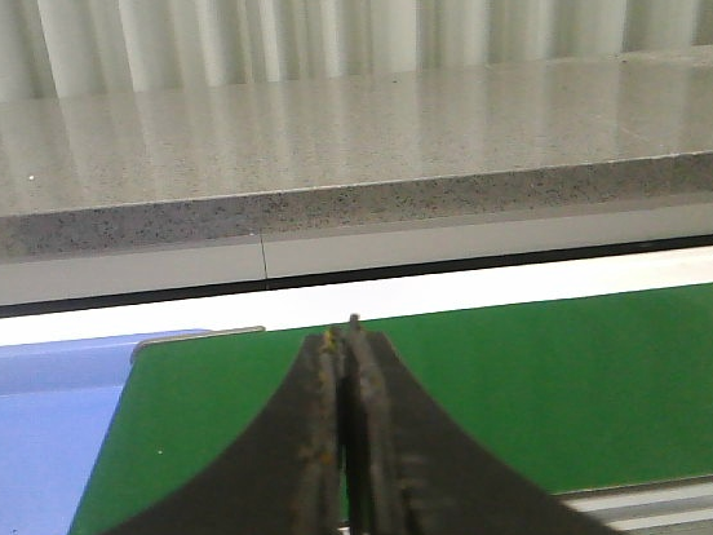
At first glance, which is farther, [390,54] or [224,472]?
[390,54]

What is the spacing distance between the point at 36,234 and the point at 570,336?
17.04 inches

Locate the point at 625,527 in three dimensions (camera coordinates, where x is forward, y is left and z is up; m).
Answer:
(0.278, -0.113, -0.109)

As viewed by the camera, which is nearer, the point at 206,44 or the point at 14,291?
the point at 14,291

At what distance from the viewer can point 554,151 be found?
0.60 metres

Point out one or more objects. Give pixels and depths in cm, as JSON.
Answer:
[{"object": "blue tray", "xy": [17, 440], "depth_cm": 40.7}, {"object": "belt", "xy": [547, 376], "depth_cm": 33.4}]

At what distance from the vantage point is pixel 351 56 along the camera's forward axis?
1.04 m

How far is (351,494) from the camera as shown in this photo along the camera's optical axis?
105 millimetres

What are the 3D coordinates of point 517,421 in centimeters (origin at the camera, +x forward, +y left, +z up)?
(30.5, -7.5, -7.2)

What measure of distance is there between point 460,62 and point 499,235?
0.57 meters

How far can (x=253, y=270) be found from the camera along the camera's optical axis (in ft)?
1.91

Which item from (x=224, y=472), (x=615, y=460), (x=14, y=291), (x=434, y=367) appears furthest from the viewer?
(x=14, y=291)

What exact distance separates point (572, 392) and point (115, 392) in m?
0.30

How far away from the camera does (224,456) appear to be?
0.08m

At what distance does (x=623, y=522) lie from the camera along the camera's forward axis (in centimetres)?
27.6

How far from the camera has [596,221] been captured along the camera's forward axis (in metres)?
0.60

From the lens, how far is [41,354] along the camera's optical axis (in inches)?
17.59

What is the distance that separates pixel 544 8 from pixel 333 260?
69.6 cm
